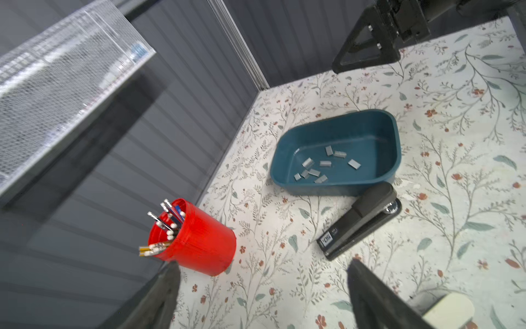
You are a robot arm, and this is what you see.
Question: Tell me the along-axis distance from the gripper's tips to the black stapler at column 362, row 219.
A: 8 centimetres
B: 16 centimetres
Answer: B

Question: Does the black stapler at column 362, row 219 appear on the right-hand side relative to the gripper?
A: Yes
B: No
Answer: A

